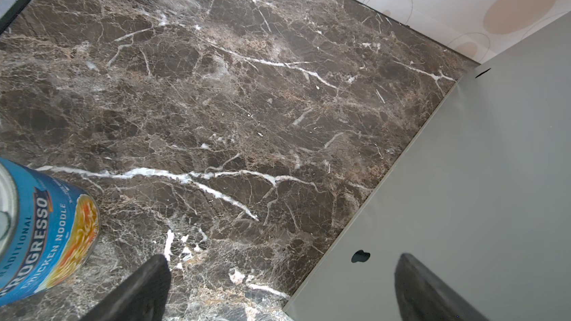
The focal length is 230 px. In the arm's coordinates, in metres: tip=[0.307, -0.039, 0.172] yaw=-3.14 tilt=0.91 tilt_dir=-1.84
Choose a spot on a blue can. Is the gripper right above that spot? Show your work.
Blue can: pixel (27, 217)
Going straight down, the gripper lands at: (226, 253)
Error right in the picture ~ -0.121 m
Error up in the picture ~ 0.022 m
Picture right, in the arm's axes = (cos(yaw), sin(yaw)) = (cos(-3.14), sin(-3.14)) = (-1.000, -0.002)
Picture up, in the arm's axes = (-sin(yaw), cos(yaw)) = (0.002, -1.000)
Move = error right * picture right + error up * picture up = -0.121 * (-1.000, -0.002) + 0.022 * (0.002, -1.000) = (0.121, -0.022) m
Target = tip + move = (0.307, -0.039) + (0.121, -0.022) = (0.428, -0.061) m
Length of the move = sqrt(0.121**2 + (-0.022)**2) = 0.123 m
Lined up (within 0.02 m)? 0.123 >= 0.02, so no
